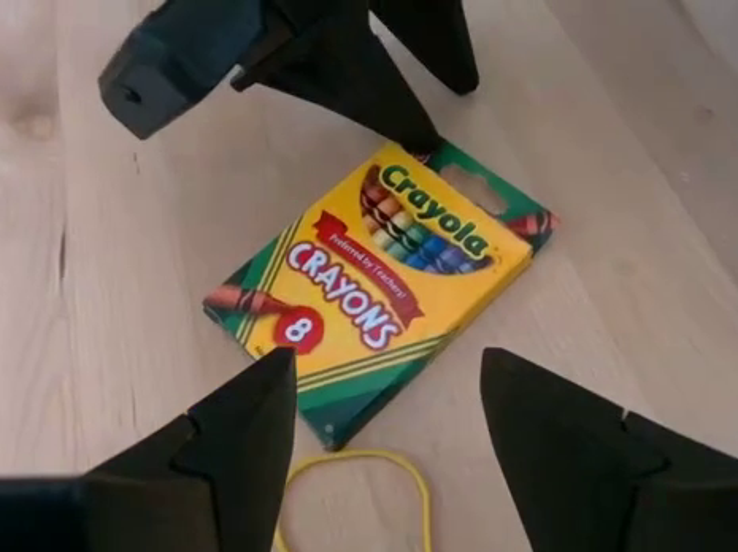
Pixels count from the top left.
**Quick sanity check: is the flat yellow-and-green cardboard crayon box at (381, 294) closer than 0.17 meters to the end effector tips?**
yes

